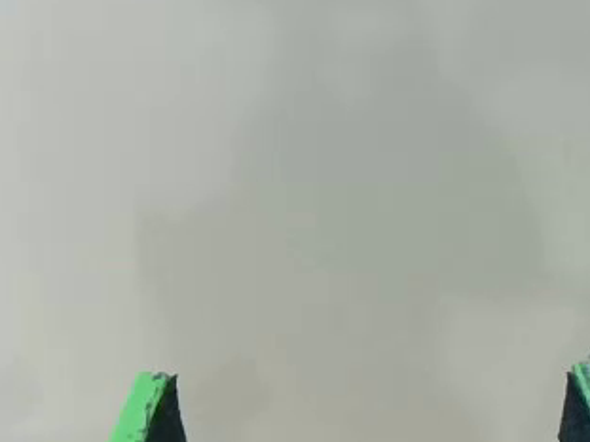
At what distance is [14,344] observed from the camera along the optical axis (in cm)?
29.6

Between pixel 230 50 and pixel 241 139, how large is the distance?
0.039 m

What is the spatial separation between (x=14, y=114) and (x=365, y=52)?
166 mm

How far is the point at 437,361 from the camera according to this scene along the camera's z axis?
256 millimetres

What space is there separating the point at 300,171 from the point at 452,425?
116 mm

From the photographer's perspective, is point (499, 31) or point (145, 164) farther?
point (145, 164)

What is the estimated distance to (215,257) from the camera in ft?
0.913

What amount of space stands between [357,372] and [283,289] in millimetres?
44

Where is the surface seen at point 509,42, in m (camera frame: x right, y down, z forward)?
(0.085, -0.071, 0.259)

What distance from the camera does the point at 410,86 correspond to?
0.874ft

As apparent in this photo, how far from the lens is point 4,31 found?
31.2cm

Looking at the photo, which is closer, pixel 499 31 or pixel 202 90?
pixel 499 31

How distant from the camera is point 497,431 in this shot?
248 millimetres

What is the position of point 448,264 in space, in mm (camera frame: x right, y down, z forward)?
(58, 17, 258)

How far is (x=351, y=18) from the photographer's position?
274 millimetres

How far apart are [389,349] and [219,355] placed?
6.9cm

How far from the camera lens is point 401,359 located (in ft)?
0.849

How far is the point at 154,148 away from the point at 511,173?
0.147 metres

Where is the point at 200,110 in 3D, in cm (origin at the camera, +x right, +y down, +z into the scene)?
(-4.0, -4.6, 28.5)

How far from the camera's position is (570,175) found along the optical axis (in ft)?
0.821

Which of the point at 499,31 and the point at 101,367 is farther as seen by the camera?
the point at 101,367
